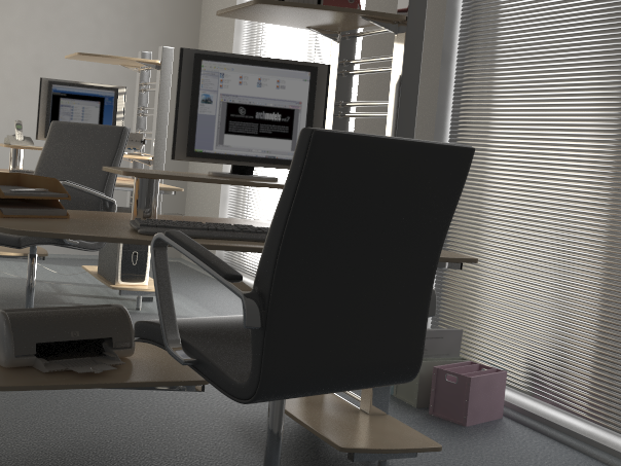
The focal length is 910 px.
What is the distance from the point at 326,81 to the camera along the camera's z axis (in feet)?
10.3

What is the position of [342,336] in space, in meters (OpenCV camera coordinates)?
(0.07, 0.23, 2.02)

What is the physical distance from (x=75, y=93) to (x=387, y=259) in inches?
155

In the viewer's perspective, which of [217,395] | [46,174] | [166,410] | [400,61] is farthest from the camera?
[46,174]

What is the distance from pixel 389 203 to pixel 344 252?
15 centimetres

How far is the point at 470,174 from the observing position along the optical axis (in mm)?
4197

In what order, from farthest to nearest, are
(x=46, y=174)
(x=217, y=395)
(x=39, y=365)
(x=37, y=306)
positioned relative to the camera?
(x=37, y=306) → (x=46, y=174) → (x=217, y=395) → (x=39, y=365)

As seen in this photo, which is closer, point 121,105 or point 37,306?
point 37,306

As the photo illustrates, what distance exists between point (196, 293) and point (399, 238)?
4168 mm

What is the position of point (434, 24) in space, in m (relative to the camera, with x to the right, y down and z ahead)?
(0.60, -1.01, 4.38)

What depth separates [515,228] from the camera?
3885 mm

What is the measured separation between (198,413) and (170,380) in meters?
0.69

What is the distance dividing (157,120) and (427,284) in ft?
11.9

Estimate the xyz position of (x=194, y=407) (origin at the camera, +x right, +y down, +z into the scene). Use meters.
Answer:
(-0.44, 0.66, 3.47)

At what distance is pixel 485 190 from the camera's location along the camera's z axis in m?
4.08

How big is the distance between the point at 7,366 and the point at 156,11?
16.8 ft

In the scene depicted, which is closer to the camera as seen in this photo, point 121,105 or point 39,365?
point 39,365

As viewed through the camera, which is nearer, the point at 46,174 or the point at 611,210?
the point at 611,210

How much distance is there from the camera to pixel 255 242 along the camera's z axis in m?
2.58

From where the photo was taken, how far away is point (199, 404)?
3.52 m

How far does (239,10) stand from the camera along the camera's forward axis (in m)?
3.09

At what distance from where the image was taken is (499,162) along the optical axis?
400cm

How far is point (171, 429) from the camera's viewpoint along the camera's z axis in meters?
3.19
